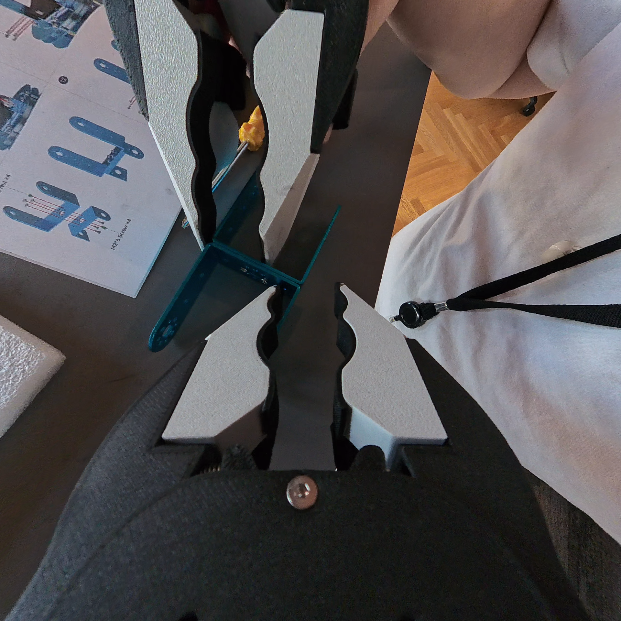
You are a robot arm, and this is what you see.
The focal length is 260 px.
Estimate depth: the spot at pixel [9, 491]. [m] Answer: 0.124 m.
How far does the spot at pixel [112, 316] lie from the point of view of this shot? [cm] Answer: 14.8 cm.
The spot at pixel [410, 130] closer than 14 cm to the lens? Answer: No.
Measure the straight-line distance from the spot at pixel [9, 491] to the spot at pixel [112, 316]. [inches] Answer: 3.6 in.
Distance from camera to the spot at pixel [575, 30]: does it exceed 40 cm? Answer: No.
